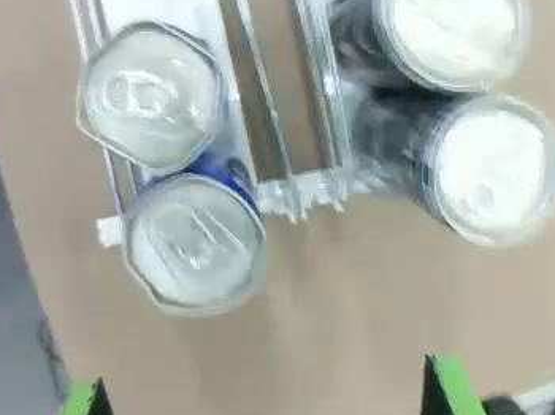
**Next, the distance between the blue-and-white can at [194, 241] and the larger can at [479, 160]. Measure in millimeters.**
107 mm

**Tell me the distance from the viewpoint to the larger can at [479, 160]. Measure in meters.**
0.196 m

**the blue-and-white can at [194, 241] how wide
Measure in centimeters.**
5.0 cm

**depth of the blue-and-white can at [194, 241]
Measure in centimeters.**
20.4 cm

